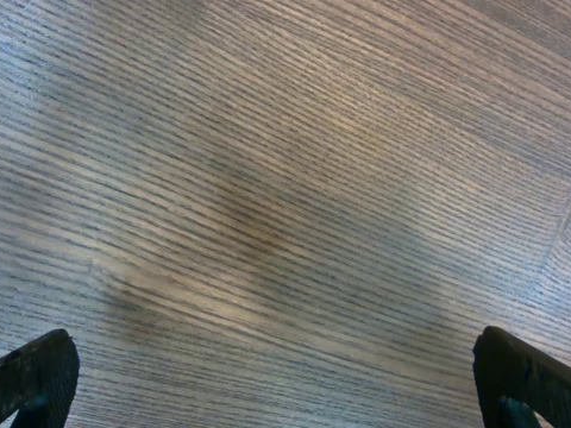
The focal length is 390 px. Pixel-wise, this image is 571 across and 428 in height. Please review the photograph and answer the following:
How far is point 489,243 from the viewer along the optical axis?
0.15m

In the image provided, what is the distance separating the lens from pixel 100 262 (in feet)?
0.40

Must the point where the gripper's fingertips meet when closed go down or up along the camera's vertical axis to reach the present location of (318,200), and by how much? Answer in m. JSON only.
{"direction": "up", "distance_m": 0.039}

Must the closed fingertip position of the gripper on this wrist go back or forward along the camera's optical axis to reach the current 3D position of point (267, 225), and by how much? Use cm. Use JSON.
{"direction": "forward", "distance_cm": 3.7}

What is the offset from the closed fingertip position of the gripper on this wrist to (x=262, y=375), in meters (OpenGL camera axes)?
(-0.006, -0.024, -0.043)

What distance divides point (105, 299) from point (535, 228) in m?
0.17

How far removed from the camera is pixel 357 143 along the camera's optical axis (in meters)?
0.14

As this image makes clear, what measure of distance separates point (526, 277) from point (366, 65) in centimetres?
10.9

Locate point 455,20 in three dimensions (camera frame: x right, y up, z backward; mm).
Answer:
(62, 71, -141)

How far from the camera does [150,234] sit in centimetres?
12.4

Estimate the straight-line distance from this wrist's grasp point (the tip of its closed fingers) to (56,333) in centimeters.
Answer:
5.1

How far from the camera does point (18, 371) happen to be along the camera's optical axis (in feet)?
0.24

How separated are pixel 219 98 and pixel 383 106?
0.190ft

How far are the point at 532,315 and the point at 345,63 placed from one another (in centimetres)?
13.0

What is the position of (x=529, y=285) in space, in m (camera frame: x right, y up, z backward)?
(0.102, -0.030, -0.162)

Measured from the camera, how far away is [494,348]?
87 millimetres

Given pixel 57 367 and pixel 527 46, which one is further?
pixel 527 46

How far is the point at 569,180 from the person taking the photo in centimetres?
16.1

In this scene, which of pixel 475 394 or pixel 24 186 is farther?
pixel 475 394

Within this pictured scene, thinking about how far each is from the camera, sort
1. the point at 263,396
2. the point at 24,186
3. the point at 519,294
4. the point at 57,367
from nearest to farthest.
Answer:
the point at 57,367
the point at 24,186
the point at 263,396
the point at 519,294

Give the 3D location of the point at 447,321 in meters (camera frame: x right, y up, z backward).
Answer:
(0.065, -0.043, -0.154)

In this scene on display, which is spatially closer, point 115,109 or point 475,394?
point 115,109

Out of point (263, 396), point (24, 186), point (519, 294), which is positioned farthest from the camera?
point (519, 294)

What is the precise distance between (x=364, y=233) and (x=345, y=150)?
0.03m

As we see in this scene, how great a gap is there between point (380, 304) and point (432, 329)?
26mm

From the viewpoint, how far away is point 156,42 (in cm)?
11.8

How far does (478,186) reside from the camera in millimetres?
151
